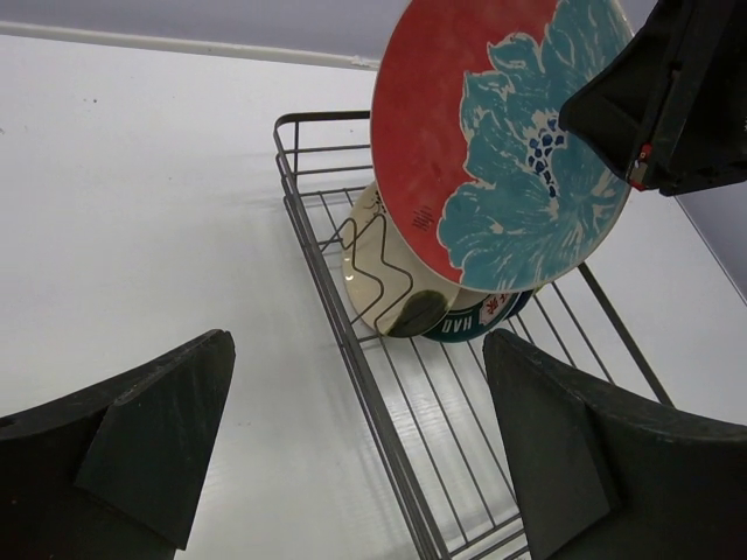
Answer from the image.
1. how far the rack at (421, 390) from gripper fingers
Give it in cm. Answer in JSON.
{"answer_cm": 29.6}
